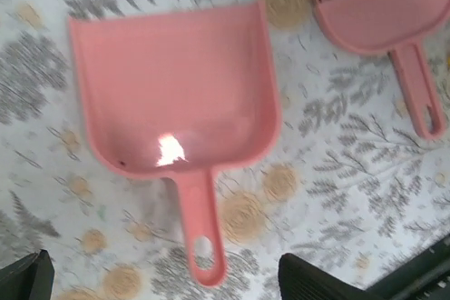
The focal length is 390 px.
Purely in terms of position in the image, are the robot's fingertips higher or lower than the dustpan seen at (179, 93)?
lower
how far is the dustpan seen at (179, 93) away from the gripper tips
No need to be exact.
18 centimetres
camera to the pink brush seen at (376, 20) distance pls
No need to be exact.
31 centimetres
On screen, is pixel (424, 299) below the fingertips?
yes
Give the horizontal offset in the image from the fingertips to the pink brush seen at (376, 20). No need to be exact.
17 centimetres right
